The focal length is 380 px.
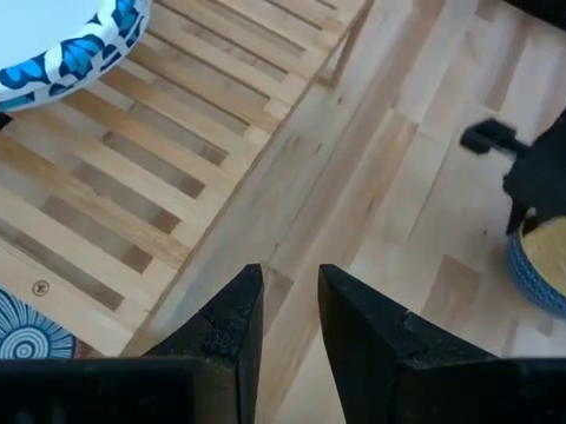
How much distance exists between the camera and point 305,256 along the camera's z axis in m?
0.42

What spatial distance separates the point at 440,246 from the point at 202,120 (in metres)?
0.33

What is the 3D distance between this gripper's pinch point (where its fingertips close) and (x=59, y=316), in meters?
0.15

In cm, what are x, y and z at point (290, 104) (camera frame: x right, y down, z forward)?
(0.5, -7.6, 27.2)

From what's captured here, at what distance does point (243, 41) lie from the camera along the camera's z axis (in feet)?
0.93

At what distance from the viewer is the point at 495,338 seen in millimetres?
428

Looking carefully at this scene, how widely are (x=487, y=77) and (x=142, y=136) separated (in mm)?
545

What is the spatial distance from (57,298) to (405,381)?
19.5 cm

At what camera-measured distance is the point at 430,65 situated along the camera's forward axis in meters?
0.57

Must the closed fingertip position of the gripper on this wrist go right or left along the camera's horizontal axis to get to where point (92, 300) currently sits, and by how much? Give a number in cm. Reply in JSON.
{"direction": "left", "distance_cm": 10.5}

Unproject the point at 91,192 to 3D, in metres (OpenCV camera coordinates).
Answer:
(-0.113, -0.012, 0.217)

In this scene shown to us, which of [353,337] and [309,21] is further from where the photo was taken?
[309,21]

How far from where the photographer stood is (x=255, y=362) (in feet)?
0.27

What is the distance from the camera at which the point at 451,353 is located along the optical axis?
0.06 meters

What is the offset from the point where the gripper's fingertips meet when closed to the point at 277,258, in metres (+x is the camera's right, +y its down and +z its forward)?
(-0.008, 0.030, 0.301)

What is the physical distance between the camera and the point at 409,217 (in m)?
0.46

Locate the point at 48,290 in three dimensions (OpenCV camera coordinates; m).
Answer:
(-0.126, 0.042, 0.195)

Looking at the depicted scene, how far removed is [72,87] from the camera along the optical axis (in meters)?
0.19

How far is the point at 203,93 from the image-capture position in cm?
25.8

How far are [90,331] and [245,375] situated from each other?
6.31 inches

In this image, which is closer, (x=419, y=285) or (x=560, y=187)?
(x=560, y=187)

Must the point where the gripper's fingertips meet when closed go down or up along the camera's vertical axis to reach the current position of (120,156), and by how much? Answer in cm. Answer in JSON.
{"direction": "up", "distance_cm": 5.5}

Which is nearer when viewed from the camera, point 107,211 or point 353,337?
point 353,337

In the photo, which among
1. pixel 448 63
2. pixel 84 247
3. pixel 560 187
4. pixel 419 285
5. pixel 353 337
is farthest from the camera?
pixel 448 63

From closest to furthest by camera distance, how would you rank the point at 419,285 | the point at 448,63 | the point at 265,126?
1. the point at 265,126
2. the point at 419,285
3. the point at 448,63

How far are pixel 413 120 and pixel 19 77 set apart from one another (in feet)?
1.53

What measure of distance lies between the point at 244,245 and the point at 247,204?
4.9 cm
